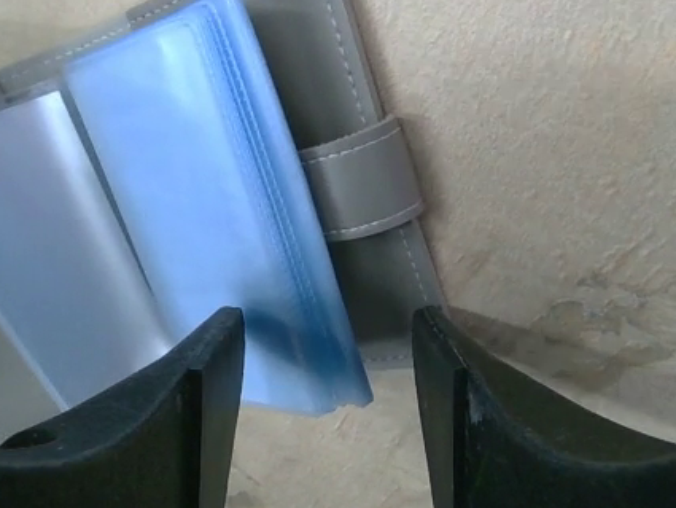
> What is the depth value of the point at (473, 46)?
about 12.3 cm
> What is the depth value of the point at (651, 365)?
about 13.4 cm
> What is the depth value of the point at (400, 443)?
about 17.5 cm
> What is the depth value of the point at (544, 153)?
about 12.6 cm
> What is the depth value of the point at (349, 327)?
about 14.5 cm
> What is the depth value of the point at (651, 500)?
about 4.5 cm
> Tell me the distance from the viewpoint to the point at (266, 32).
about 13.6 cm
